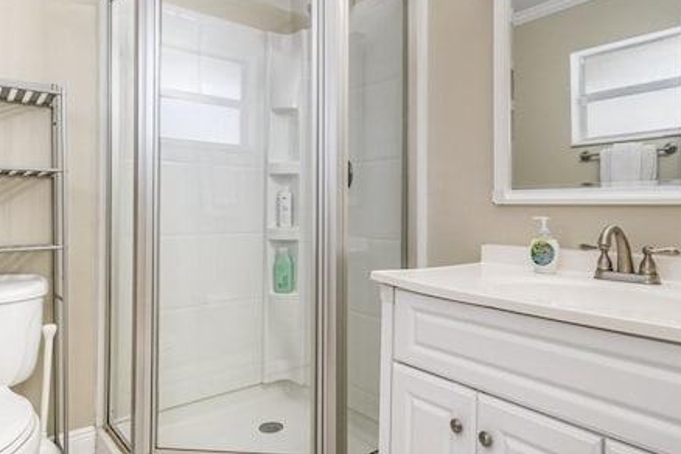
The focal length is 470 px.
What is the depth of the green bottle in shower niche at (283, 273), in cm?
194.4
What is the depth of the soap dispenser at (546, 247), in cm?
141.6
